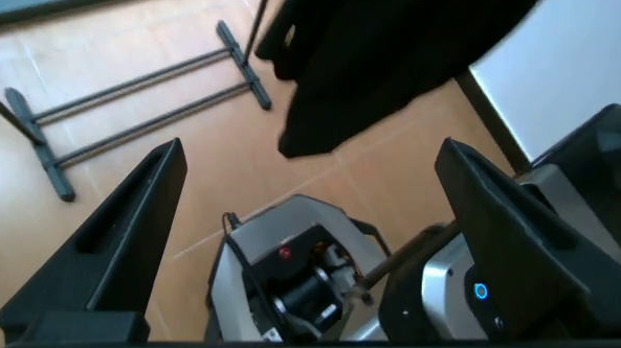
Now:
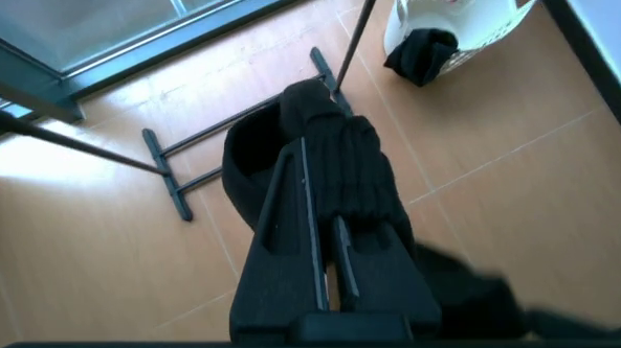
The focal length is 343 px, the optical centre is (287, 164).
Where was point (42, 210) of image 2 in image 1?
out of view
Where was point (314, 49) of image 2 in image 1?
[220, 22]
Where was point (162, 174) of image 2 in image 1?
[34, 141]
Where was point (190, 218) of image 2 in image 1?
[71, 197]
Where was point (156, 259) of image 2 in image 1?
[19, 251]
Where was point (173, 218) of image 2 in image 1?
[47, 198]
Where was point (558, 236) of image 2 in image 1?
[446, 202]
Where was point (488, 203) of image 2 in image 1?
[389, 174]
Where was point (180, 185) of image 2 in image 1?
[58, 157]
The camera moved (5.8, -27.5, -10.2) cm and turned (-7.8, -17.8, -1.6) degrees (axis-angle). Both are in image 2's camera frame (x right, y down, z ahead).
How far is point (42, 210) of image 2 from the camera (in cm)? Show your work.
Same point in image 1: out of view, so can't triangulate
Depth ≈ 130.9 cm
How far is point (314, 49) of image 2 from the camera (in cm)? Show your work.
Same point in image 1: (220, 22)
Lens distortion: small
Without the rotation = (220, 22) rotated by (7.8, 17.8, 1.6) degrees = (332, -35)
Shift in y = -35 - 49 = -84 px
Pixels from centre = -35 - 164 = -199 px
Depth = (focal length · move down - pixels from centre · move ahead) / shift = (343 · (-27.5) - (-199) · (-10.2)) / (-84) = (-9432.5 - 2029.8) / (-84) = -11462.3 / (-84) = 136.5 cm
